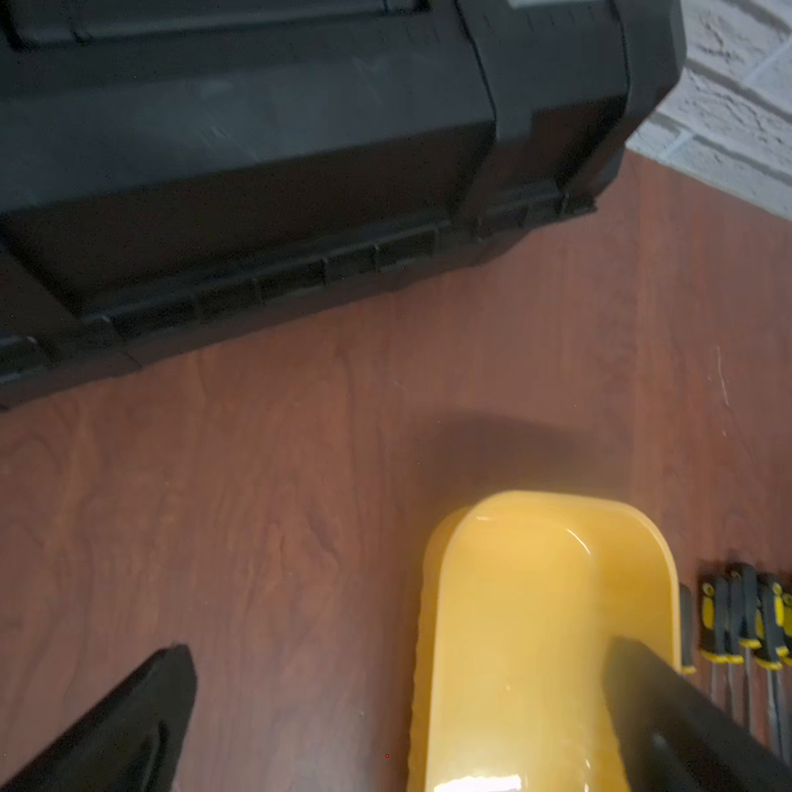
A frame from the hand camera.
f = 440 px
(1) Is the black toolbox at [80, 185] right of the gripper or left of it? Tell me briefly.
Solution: Left.
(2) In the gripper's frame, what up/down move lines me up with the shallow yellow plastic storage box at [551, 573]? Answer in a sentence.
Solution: It's 16.6 centimeters down in the gripper's frame.
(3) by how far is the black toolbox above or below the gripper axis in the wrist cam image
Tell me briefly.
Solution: Should be 8.3 centimeters up.
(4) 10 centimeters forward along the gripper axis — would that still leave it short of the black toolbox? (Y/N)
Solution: N.
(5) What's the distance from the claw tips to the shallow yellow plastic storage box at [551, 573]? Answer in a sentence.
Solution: The gap is 26.9 centimeters.
